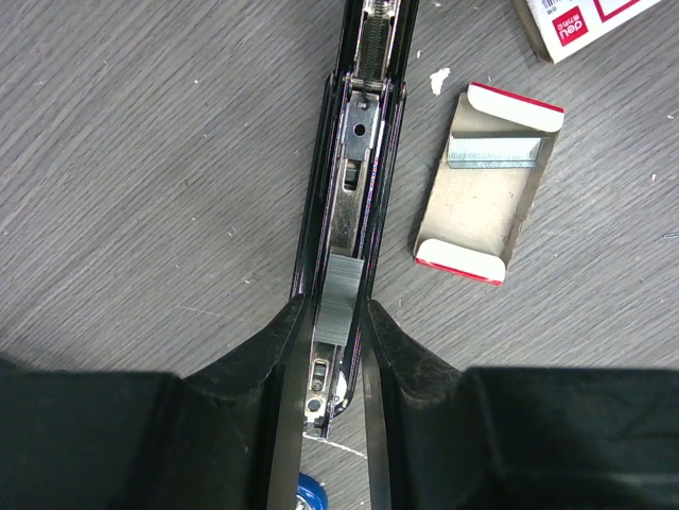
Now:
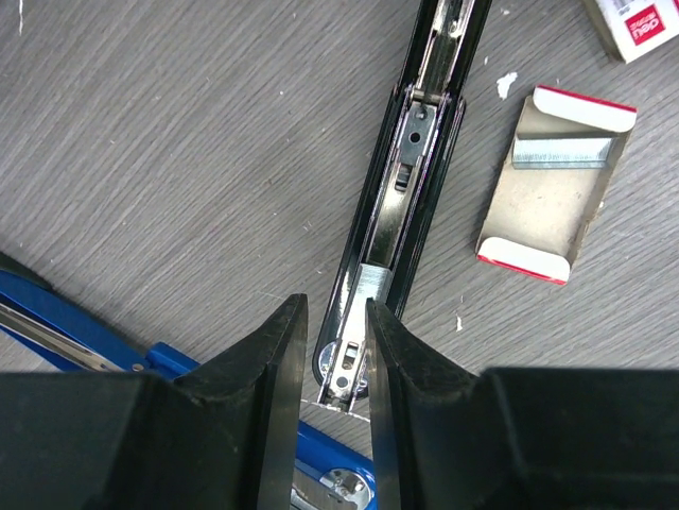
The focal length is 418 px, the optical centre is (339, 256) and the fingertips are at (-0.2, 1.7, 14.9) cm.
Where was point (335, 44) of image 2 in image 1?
[257, 28]
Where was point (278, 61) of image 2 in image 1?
[191, 45]
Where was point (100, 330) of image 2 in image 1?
out of view
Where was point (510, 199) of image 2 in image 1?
[446, 199]
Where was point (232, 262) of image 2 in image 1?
[146, 275]
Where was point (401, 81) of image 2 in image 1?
[338, 68]
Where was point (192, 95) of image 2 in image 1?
[86, 80]
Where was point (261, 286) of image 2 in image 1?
[181, 300]
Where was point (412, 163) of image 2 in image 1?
[360, 158]
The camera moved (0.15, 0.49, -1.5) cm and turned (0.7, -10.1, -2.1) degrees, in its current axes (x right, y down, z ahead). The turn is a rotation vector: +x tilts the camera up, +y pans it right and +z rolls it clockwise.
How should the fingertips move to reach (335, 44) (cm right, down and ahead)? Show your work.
Match in image 1: (257, 28)
Lens distortion: small
With the camera's turn undone = (257, 28) rotated by (-0.7, 10.1, 2.1) degrees = (340, 37)
Disparity in y = 37 − 44 = -7 px, too small to triangulate
Estimated depth ≈ 18.1 cm
Right of the camera = (x − centre x) × depth / focal length = (335 − 339) × 18.1 / 418 = -0.2 cm
Down from the camera = (y − centre y) × depth / focal length = (44 − 256) × 18.1 / 418 = -9.2 cm
From the fingertips = (right, down, depth) − fingertips = (-0.2, -9.2, 18.1) − (-0.2, 1.7, 14.9) = (0.0, -10.9, 3.2) cm
If I closed now, would that point be between the fingertips? no
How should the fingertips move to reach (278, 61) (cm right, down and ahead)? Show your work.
Match in image 1: (191, 45)
Lens distortion: small
With the camera's turn undone = (191, 45) rotated by (-0.7, 10.1, 2.1) degrees = (278, 57)
Disparity in y = 57 − 61 = -4 px, too small to triangulate
Estimated depth ≈ 18.8 cm
Right of the camera = (x − centre x) × depth / focal length = (278 − 339) × 18.8 / 418 = -2.7 cm
Down from the camera = (y − centre y) × depth / focal length = (61 − 256) × 18.8 / 418 = -8.8 cm
From the fingertips = (right, down, depth) − fingertips = (-2.7, -8.8, 18.8) − (-0.2, 1.7, 14.9) = (-2.5, -10.5, 3.9) cm
If I closed now, would that point be between the fingertips? no
